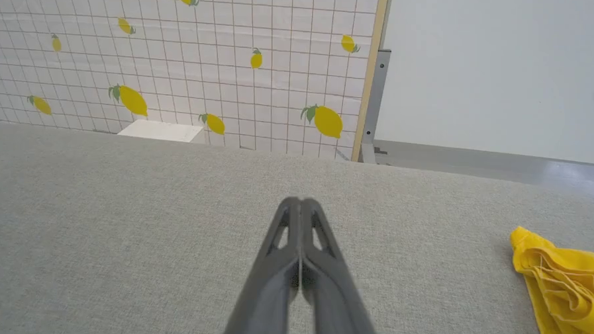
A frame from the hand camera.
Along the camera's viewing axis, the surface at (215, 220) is 30.6 centimetres out.
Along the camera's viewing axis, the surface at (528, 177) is 111.7 centimetres out.
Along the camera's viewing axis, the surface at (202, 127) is 99.1 centimetres out.
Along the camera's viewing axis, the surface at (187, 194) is 33.9 centimetres out.
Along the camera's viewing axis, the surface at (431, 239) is 30.8 centimetres out.
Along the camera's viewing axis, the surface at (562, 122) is 100.7 centimetres out.
